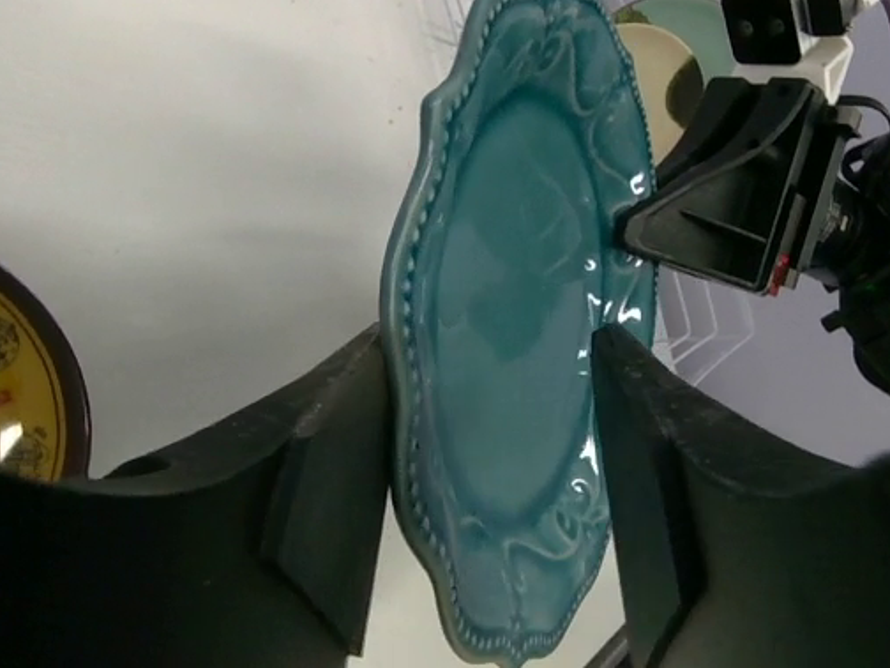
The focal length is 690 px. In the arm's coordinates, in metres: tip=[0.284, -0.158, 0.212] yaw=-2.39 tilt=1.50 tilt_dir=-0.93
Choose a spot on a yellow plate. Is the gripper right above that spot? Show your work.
Yellow plate: at (20, 389)
Going straight down, the gripper lands at: (442, 346)
Error right in the image ≈ -0.020 m
Error up in the image ≈ 0.021 m, ignoring height (the point only appears below the landing spot because of the viewpoint)
Image right, in the arm's axes = (cos(yaw), sin(yaw)) = (cos(-2.39), sin(-2.39)) = (-0.731, -0.683)
Image up, in the arm's axes = (-sin(yaw), cos(yaw)) = (0.683, -0.731)
Move = error right × image right + error up × image up = -0.020 × (-0.731, -0.683) + 0.021 × (0.683, -0.731) = (0.029, -0.002) m
New position = tip + move = (0.284, -0.158) + (0.029, -0.002) = (0.313, -0.160) m
Length of the move = √(0.029² + (-0.002)²) = 0.029 m
Lined up (within 0.02 m)? 0.029 ≥ 0.02, so no
